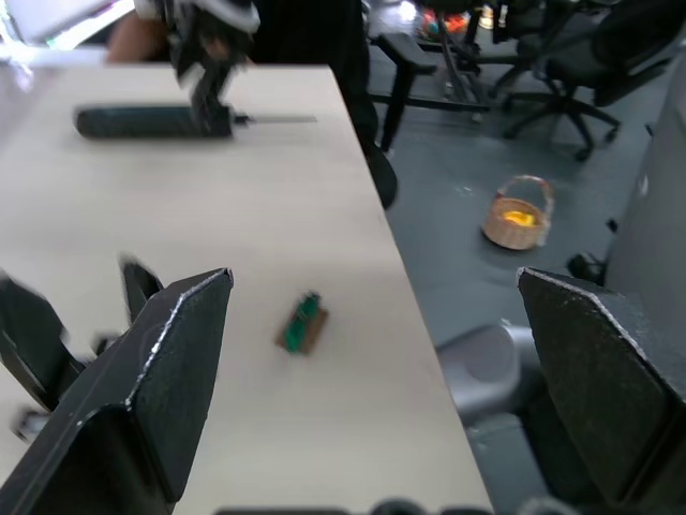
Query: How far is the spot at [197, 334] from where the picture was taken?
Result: 7.8cm
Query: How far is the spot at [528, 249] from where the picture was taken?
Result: 137.9cm
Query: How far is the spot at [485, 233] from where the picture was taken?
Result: 141.9cm
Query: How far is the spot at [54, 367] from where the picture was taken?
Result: 16.7cm
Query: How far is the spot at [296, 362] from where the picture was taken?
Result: 28.4cm
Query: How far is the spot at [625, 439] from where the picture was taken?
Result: 6.4cm
